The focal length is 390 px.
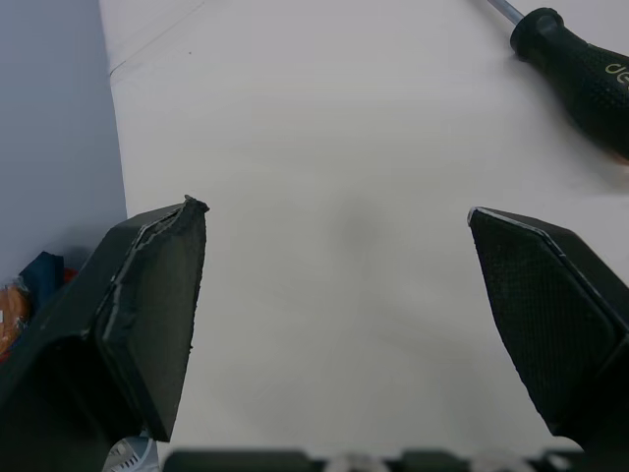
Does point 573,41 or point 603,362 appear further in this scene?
point 573,41

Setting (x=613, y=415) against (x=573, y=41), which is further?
(x=573, y=41)

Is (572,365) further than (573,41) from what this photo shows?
No

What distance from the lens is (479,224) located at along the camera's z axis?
3.87 inches

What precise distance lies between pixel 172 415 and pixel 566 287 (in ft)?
0.238

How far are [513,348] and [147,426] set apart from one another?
7.2 centimetres

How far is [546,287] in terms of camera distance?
0.069 meters

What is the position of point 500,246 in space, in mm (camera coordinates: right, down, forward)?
(42, 2, 86)

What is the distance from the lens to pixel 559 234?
0.073 metres

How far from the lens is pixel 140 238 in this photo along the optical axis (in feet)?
0.218

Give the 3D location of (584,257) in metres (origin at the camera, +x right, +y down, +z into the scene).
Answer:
(0.047, 0.004, 0.067)

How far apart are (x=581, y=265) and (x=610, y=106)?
0.397 feet

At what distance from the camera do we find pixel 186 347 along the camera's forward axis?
7.9cm

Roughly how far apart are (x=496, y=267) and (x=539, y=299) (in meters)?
0.018

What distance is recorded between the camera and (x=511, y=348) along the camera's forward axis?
0.082 m

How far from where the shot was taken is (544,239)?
0.235ft

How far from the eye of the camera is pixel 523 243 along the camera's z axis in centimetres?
7.7

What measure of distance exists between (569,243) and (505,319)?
0.022m

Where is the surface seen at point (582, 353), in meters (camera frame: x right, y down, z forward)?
(0.042, 0.019, 0.061)

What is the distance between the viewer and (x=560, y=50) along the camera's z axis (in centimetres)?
17.0
